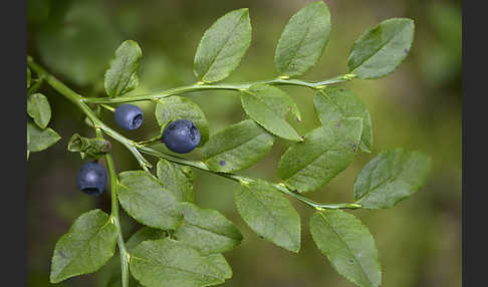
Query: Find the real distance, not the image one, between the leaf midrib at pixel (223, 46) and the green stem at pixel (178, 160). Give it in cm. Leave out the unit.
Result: 2.7
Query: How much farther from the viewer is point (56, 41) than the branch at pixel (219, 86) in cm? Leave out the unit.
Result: 4.9
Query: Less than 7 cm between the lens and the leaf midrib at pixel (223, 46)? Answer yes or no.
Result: No
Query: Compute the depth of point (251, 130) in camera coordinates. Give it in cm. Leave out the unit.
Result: 15.3
